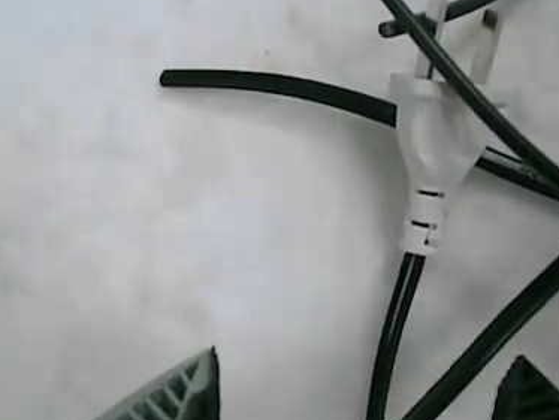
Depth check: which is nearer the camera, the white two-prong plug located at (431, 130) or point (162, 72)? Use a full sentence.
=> Between the white two-prong plug located at (431, 130) and point (162, 72), the lens is nearest to the white two-prong plug located at (431, 130).
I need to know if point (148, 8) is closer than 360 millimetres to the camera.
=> Yes.
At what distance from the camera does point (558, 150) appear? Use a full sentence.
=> Measured from the camera, point (558, 150) is 156 millimetres away.
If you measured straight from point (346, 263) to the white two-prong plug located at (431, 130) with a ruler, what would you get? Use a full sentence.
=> The Euclidean distance from point (346, 263) to the white two-prong plug located at (431, 130) measures 36 millimetres.
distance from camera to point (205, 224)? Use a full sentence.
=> Point (205, 224) has a depth from the camera of 169 millimetres.
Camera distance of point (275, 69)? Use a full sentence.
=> The image puts point (275, 69) at a depth of 174 millimetres.
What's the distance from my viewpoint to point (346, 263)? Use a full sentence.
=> Seen from the camera, point (346, 263) lies at a depth of 160 millimetres.
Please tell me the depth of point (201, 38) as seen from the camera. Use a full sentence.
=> In camera coordinates, point (201, 38) has a depth of 181 millimetres.
